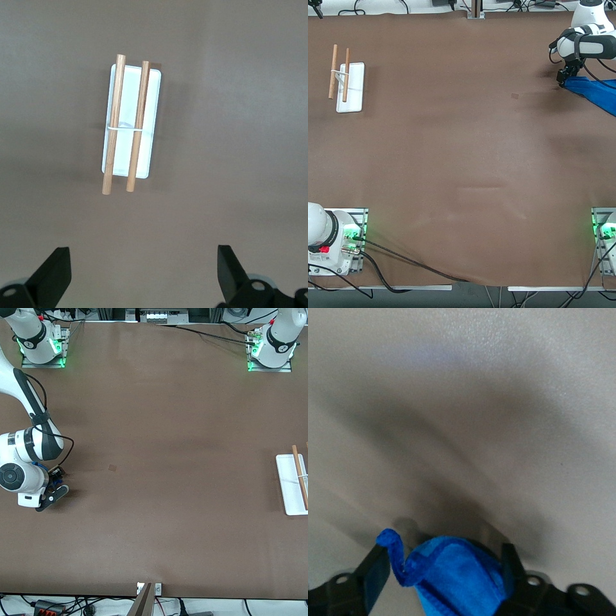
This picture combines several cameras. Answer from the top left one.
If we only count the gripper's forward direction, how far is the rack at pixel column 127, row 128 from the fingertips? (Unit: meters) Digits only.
0.284
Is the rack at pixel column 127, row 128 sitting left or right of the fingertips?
left
